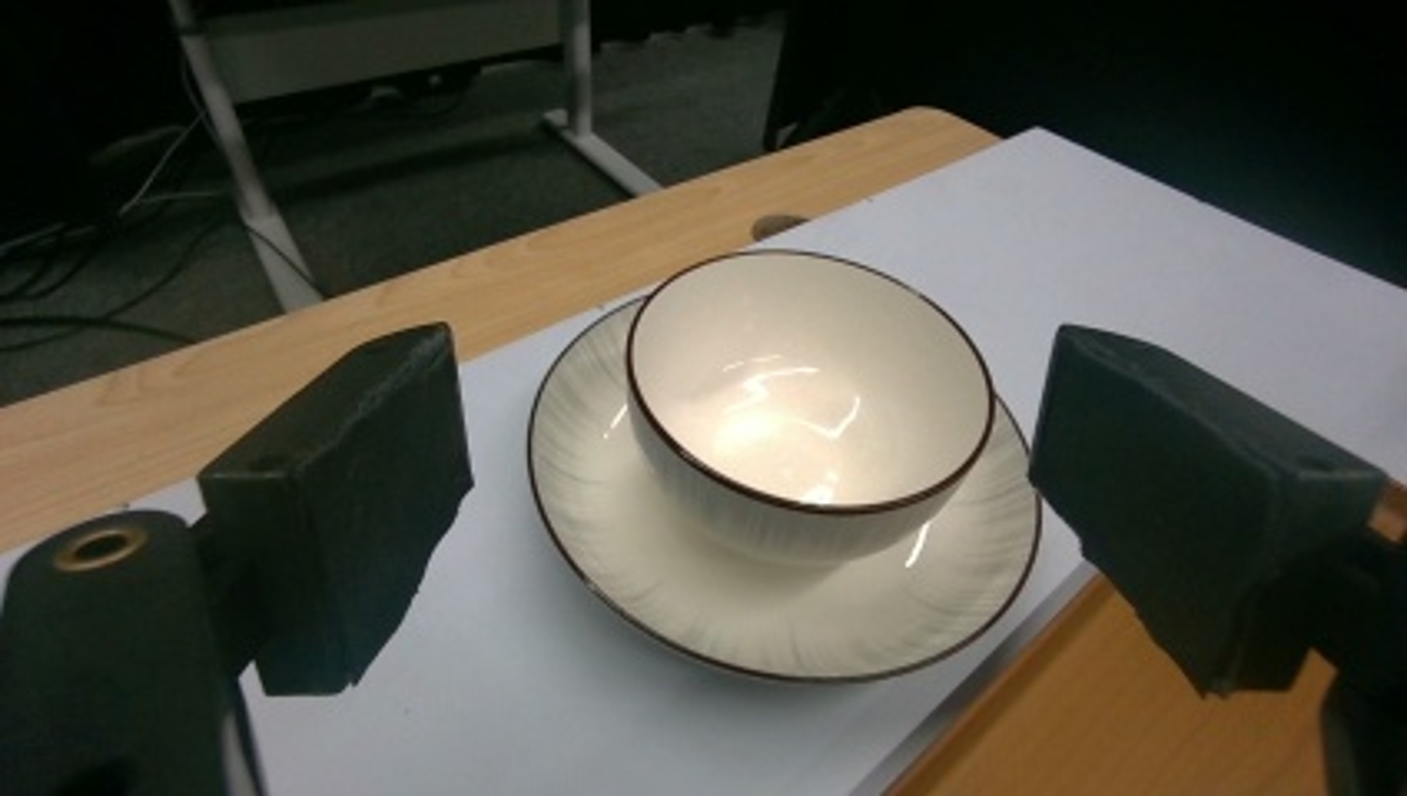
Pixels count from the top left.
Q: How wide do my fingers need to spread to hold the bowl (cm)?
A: 11.1
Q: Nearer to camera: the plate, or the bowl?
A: plate
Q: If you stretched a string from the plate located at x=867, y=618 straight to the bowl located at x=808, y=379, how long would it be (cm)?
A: 10.7
